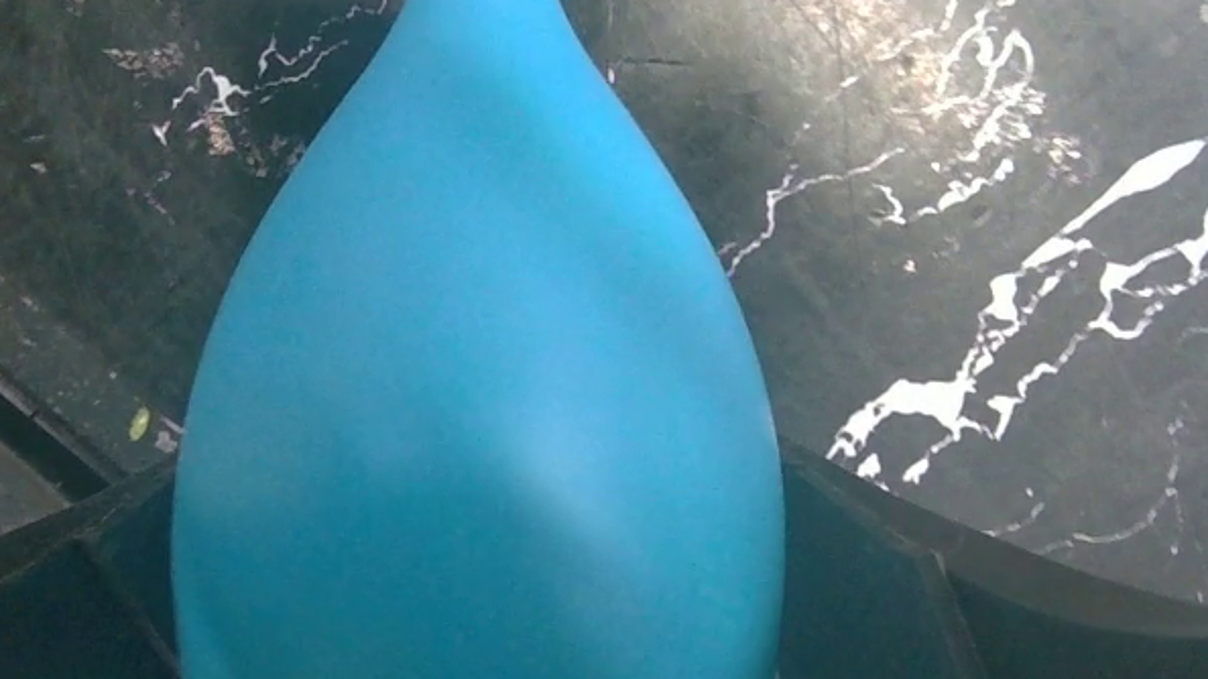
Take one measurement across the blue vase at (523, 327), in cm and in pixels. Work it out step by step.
Real size ≈ 5.8 cm
Endpoints: (212, 327), (745, 327)
Size in pixels = 745 - 212 = 533 px
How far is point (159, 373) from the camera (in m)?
0.161
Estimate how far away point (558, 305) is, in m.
0.084
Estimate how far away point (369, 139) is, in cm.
8.9
